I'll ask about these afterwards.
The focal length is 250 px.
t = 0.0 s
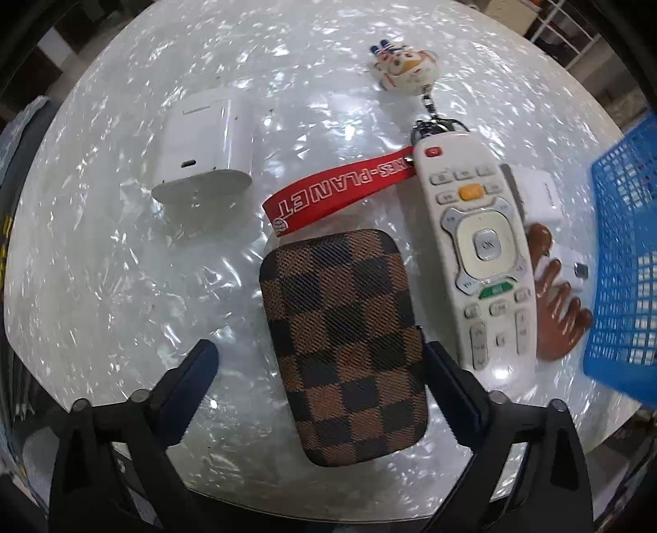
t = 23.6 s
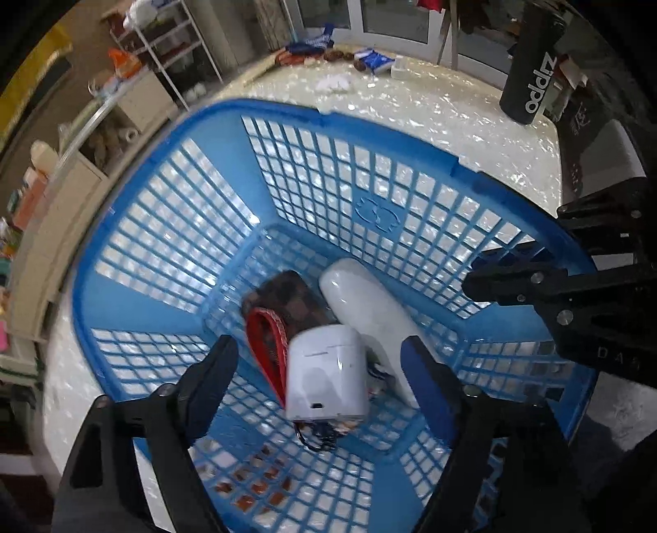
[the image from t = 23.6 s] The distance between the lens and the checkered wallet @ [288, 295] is 204mm.
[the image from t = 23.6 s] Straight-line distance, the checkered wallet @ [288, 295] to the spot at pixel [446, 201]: 141mm.
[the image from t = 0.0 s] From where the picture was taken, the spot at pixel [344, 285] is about 100mm away.
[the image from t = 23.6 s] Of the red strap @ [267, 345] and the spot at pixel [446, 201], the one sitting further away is the red strap @ [267, 345].
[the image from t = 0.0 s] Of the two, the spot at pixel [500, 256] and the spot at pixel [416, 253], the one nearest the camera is the spot at pixel [500, 256].
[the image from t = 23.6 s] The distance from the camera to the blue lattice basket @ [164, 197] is 147mm.
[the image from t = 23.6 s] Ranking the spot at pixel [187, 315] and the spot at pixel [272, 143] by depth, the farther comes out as the spot at pixel [187, 315].
